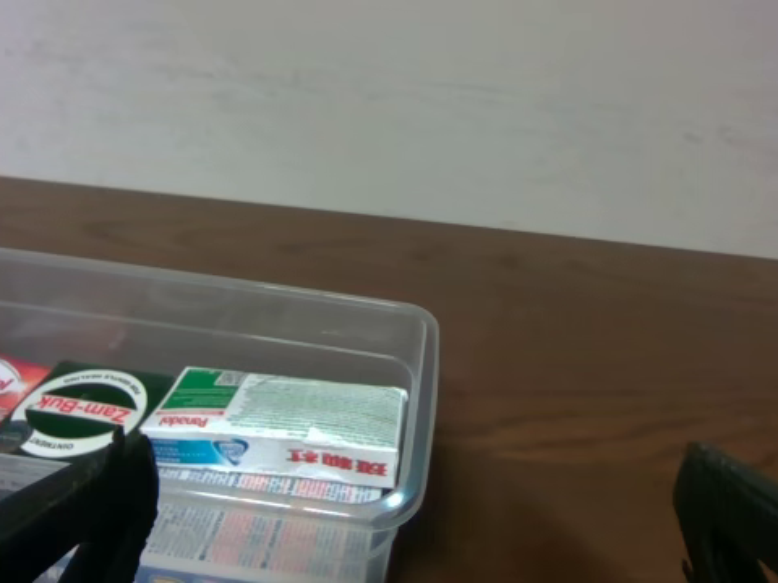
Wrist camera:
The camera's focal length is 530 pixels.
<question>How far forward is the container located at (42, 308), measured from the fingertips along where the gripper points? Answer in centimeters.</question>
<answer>around 19.1 cm</answer>
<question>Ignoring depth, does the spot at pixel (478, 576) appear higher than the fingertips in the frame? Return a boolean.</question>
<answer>false</answer>
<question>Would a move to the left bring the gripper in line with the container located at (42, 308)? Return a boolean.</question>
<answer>true</answer>
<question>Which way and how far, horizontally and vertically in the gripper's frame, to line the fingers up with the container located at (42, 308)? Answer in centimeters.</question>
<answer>21.3 cm left; 6.2 cm down</answer>
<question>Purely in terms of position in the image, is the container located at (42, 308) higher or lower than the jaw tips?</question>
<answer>higher</answer>
